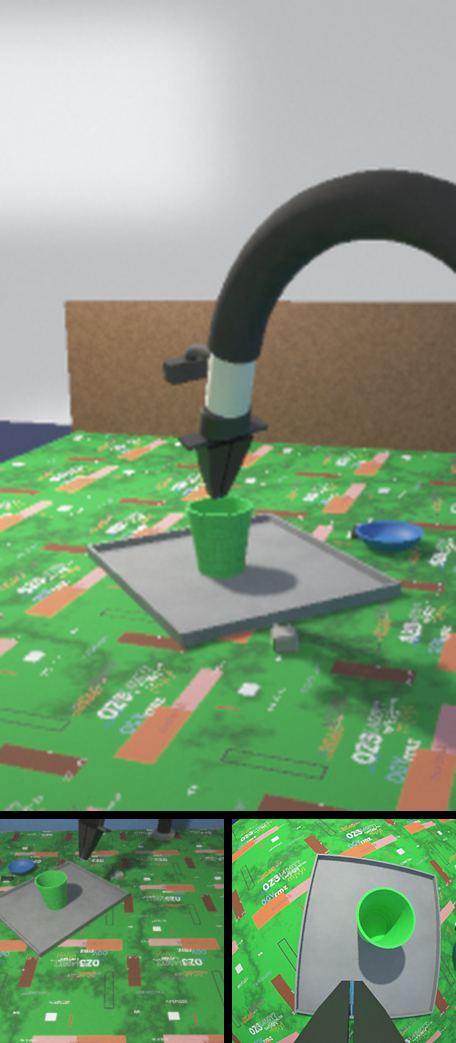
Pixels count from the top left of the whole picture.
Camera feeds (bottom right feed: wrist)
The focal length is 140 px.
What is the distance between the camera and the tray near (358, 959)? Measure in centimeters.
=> 23.8 cm
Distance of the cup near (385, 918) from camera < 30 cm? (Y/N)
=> Y
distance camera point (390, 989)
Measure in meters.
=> 0.231 m
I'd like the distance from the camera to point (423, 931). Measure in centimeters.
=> 24.9 cm
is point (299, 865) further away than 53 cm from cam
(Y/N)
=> N
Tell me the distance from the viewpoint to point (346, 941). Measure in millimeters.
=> 242 mm
